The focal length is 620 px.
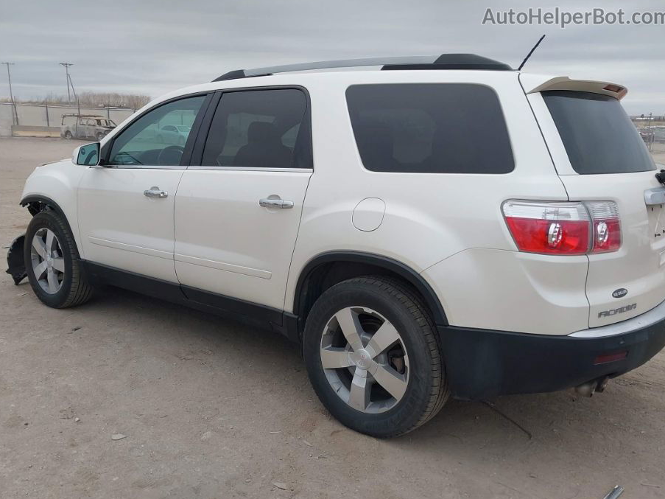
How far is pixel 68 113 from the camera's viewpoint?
4770cm

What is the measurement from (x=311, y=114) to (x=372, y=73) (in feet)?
1.34

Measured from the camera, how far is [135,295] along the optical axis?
572 centimetres

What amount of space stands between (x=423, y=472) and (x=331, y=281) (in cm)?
112

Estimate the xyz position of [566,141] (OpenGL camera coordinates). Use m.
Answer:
(1.07, 0.49, -2.84)

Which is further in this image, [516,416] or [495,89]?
[516,416]

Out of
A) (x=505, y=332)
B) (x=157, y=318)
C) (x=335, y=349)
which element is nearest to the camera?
(x=505, y=332)

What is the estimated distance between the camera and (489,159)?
2.85 meters

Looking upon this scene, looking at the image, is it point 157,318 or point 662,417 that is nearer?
point 662,417

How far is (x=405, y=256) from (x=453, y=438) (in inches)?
44.3

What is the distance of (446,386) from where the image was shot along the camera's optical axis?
303 centimetres

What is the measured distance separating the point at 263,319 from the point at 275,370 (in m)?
0.58

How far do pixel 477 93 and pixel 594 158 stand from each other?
2.05 ft

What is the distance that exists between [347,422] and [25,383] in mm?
2056

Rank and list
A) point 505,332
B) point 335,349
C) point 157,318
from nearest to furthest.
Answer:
point 505,332, point 335,349, point 157,318

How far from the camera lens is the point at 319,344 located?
336 centimetres

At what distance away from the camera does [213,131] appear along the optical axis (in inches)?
159

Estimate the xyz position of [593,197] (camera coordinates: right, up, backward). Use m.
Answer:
(1.13, 0.23, -2.71)

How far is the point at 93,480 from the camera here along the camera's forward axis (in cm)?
285

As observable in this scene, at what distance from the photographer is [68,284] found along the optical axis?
5039mm

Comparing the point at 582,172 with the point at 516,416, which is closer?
the point at 582,172

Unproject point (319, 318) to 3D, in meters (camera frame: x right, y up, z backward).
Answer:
(-0.07, -0.37, -3.33)

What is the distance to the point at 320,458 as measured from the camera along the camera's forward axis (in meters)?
3.10
